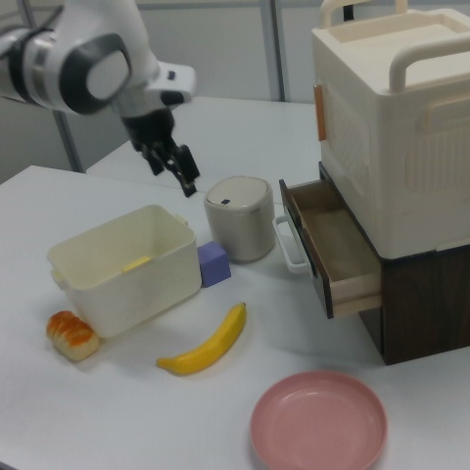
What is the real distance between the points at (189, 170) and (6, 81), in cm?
29.1
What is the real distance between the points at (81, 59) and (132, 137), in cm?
19.5
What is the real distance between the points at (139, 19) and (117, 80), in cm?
9.6
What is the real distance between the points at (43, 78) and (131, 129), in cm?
17.7
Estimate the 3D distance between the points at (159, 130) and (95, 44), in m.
0.181
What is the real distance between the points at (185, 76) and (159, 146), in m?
0.122
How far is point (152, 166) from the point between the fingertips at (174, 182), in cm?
4.9
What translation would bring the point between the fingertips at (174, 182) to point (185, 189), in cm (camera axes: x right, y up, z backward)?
2.4, -1.5, 4.5
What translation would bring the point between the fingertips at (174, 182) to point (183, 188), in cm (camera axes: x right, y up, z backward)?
2.1, -1.4, 4.9
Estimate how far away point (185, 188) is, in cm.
95.6
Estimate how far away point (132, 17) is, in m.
0.769
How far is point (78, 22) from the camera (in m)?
0.727
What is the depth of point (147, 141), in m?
0.891
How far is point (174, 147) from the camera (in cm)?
90.1
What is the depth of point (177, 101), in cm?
84.2
